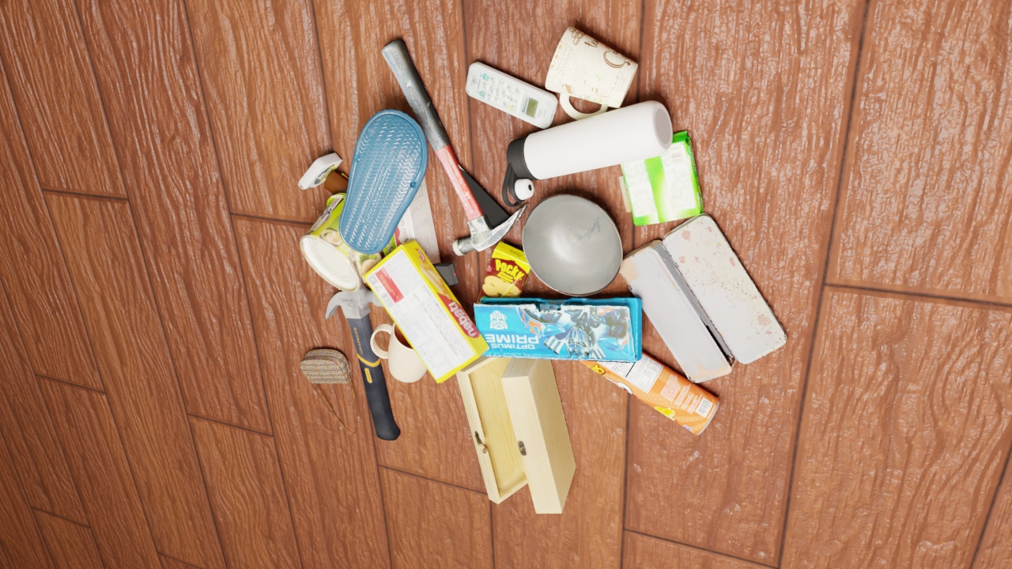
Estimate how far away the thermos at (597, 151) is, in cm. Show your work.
Opposite edges: (503, 181), (671, 121)
Real span across the view ≈ 23.4 cm
Span in the image = √((671 − 503)² + (181 − 121)²) = 178 px
Focal length ≈ 730 px
Distance = focal length × real span ÷ span in the image = 730 × 23.4 ÷ 178 = 96.0 cm
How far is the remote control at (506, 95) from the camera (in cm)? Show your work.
Opposite edges: (467, 75), (554, 115)
Real span across the view ≈ 13.2 cm
Span in the image = √((554 − 467)² + (115 − 75)²) = 96 px
Distance = focal length × real span ÷ span in the image = 730 × 13.2 ÷ 96 = 100.4 cm
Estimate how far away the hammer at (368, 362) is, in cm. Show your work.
Opposite edges: (362, 285), (387, 439)
Real span across the view ≈ 28.3 cm
Span in the image = √((387 − 362)² + (439 − 285)²) = 156 px
Distance = focal length × real span ÷ span in the image = 730 × 28.3 ÷ 156 = 132.4 cm
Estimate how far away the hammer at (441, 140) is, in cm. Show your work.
Opposite edges: (401, 39), (479, 250)
Real span across the view ≈ 33.1 cm
Span in the image = √((479 − 401)² + (250 − 39)²) = 225 px
Distance = focal length × real span ÷ span in the image = 730 × 33.1 ÷ 225 = 107.4 cm
